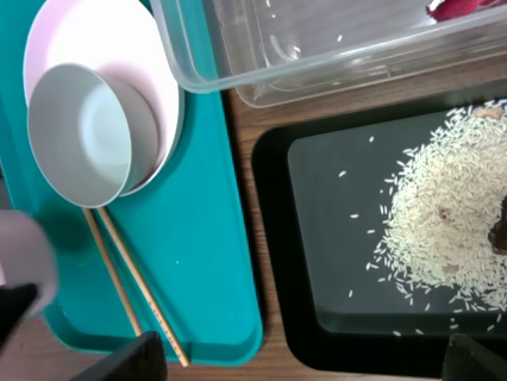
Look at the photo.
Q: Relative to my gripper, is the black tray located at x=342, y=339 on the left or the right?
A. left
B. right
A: B. right
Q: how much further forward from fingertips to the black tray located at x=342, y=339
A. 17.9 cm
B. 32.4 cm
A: A. 17.9 cm
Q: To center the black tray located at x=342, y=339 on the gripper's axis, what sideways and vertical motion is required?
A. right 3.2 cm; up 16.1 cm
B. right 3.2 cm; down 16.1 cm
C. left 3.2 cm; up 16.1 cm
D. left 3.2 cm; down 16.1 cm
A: B. right 3.2 cm; down 16.1 cm
